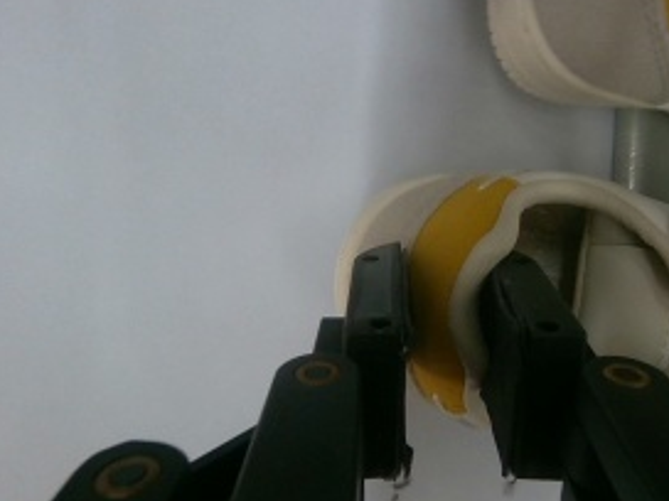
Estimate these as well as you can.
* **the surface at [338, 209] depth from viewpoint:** 0.171 metres
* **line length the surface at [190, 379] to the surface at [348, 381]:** 0.112 metres
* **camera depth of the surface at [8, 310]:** 0.164 metres
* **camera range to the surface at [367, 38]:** 0.168 metres
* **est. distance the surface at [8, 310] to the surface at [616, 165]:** 0.198 metres
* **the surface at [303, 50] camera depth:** 0.166 metres
